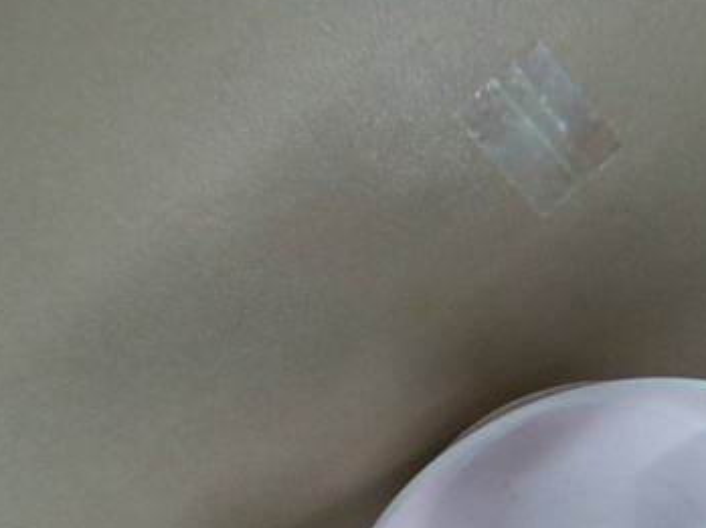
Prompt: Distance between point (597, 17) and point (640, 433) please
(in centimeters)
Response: 9.2 cm

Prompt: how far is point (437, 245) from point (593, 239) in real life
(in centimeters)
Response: 3.5 cm

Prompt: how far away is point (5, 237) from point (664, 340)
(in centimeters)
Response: 15.0 cm

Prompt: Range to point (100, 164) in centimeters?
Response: 17.8 cm

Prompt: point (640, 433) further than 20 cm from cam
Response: nope

